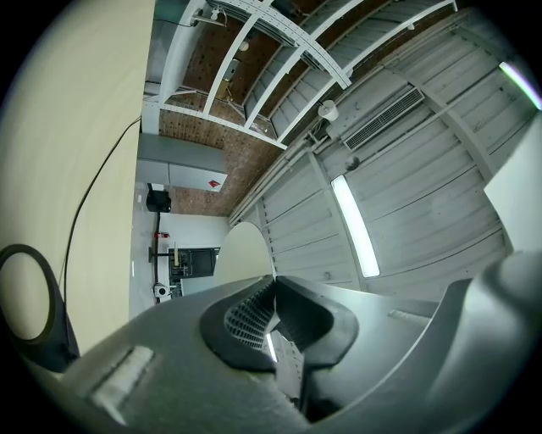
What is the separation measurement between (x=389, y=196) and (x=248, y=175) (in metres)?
2.570

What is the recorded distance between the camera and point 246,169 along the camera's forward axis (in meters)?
2.616

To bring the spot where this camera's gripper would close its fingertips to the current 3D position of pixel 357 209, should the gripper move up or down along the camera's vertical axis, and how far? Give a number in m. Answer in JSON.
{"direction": "up", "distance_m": 0.093}

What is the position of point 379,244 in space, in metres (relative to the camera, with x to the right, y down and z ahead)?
(1.296, 0.375, 1.264)

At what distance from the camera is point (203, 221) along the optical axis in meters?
4.111

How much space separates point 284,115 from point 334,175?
113.5 cm

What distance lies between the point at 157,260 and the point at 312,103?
15.675 feet

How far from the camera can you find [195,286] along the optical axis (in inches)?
129.76

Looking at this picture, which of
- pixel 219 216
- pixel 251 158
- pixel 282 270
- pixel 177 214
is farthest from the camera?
pixel 219 216

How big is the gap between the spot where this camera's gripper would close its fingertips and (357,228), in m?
1.386

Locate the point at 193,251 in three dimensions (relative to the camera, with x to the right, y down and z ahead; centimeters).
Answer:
(-256.5, 122.6, 368.9)

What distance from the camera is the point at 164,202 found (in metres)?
2.404

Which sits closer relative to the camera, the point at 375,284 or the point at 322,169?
the point at 375,284

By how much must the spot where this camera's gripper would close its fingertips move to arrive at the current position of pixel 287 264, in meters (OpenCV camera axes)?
(0.299, 1.006, 2.417)

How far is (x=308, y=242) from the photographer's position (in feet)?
7.082

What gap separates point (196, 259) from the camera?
3653 millimetres

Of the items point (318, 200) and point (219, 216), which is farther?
point (219, 216)

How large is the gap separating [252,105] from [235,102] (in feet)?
1.341

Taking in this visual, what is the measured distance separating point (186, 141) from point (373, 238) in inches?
115.34

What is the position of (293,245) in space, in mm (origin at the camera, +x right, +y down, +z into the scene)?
(406, 622, 2442)

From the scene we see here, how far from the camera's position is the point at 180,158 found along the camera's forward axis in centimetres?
143.9

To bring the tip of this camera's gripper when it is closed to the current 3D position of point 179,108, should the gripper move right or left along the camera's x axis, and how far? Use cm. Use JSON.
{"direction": "left", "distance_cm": 80.1}

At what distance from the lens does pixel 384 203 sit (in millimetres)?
1261

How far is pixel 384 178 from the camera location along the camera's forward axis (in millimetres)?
1253

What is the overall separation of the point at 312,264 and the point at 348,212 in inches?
45.90

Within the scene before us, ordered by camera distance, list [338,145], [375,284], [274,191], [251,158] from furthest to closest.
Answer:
[274,191] → [251,158] → [338,145] → [375,284]

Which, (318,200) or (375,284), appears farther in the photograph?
(318,200)
